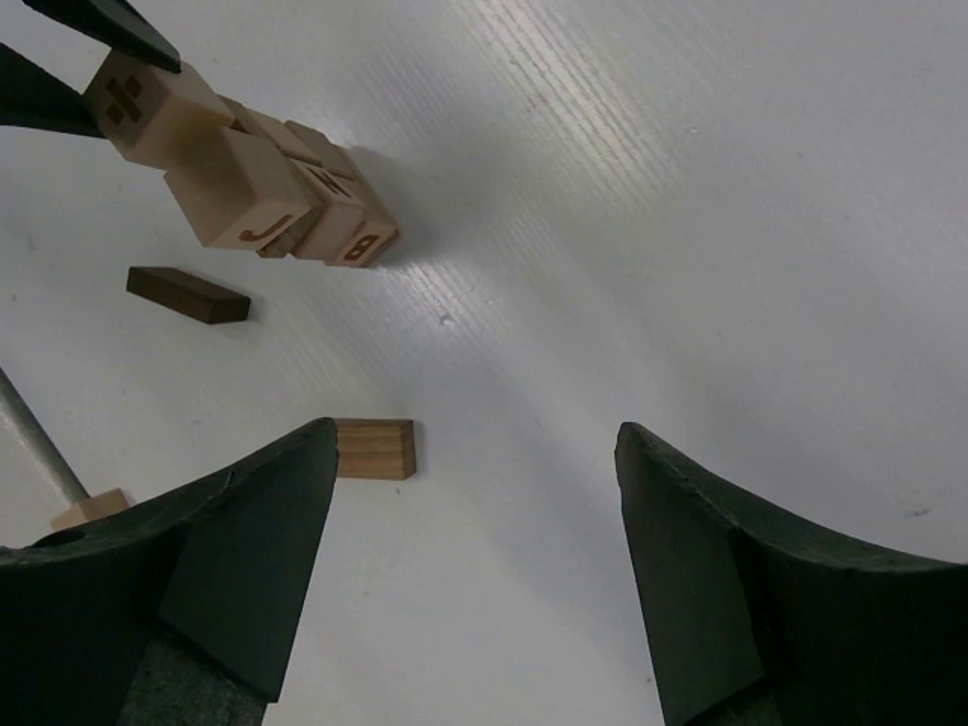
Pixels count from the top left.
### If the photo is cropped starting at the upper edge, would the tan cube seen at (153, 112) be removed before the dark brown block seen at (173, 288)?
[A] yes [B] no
[A] yes

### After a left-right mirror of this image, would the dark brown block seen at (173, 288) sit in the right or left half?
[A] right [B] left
[A] right

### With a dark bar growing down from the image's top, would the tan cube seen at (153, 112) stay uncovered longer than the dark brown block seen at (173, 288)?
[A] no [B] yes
[A] no

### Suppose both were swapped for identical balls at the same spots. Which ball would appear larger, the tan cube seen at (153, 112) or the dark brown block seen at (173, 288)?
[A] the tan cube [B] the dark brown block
[A] the tan cube

